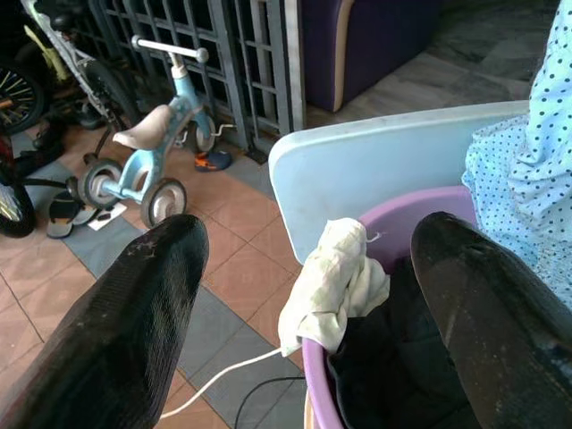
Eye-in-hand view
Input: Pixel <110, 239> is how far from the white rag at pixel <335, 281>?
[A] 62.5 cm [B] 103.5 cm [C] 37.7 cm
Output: [B]
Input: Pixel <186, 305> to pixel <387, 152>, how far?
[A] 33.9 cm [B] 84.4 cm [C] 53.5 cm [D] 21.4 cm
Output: [A]
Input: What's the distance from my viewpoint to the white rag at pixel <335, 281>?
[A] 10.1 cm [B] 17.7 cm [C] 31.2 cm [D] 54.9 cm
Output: [C]
